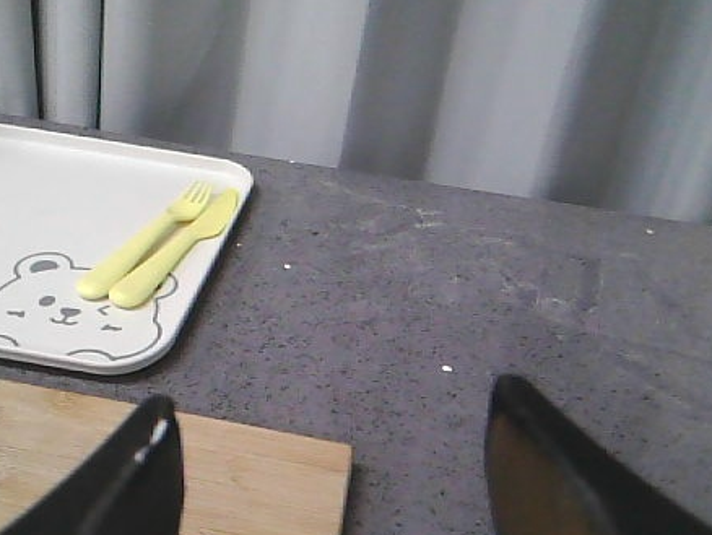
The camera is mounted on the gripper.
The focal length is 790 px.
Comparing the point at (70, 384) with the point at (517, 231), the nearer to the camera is the point at (70, 384).
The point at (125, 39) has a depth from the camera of 69.3cm.
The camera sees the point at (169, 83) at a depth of 73.0cm.
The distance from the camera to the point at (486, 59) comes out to 67.1cm.
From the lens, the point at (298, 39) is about 69.4cm away.
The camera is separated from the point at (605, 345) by 51.9cm.
